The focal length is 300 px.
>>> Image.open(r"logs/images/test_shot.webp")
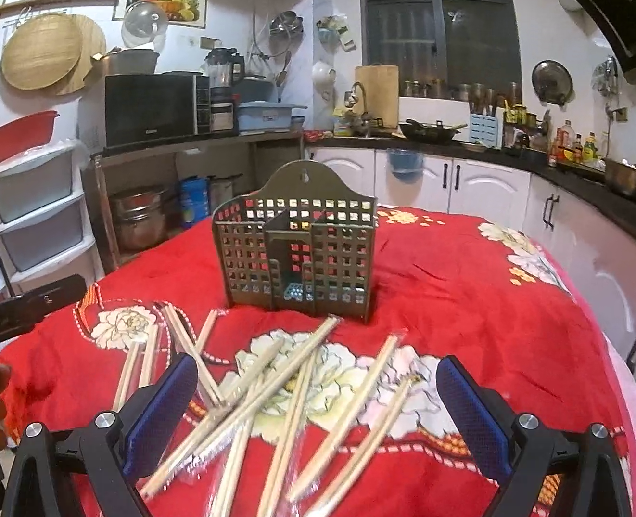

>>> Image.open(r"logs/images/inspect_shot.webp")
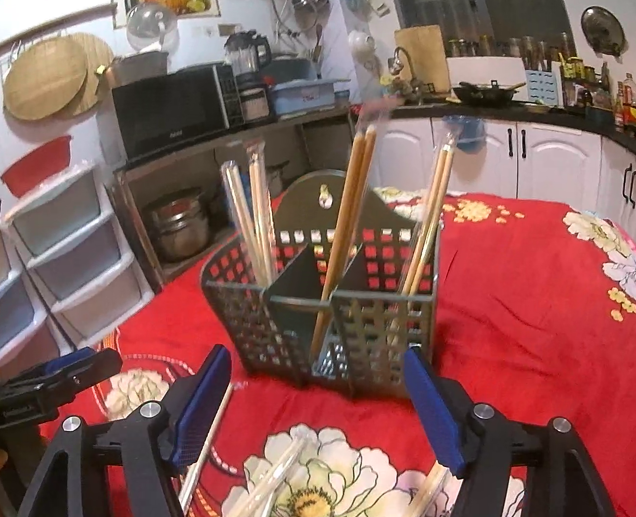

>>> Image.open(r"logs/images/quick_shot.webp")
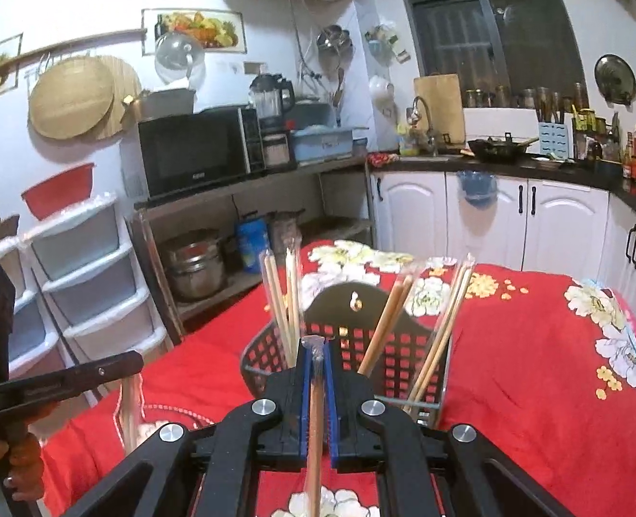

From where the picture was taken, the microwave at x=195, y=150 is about 87cm away.
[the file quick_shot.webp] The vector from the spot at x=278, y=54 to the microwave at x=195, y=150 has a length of 100cm.
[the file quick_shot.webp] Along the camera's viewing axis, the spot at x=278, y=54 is 141cm out.
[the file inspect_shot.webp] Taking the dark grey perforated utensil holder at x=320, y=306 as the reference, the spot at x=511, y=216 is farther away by 23cm.
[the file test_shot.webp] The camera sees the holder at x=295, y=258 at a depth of 33cm.
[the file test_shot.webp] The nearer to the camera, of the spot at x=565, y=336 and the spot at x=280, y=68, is the spot at x=565, y=336.
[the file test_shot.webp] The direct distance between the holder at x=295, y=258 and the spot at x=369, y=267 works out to 9cm.
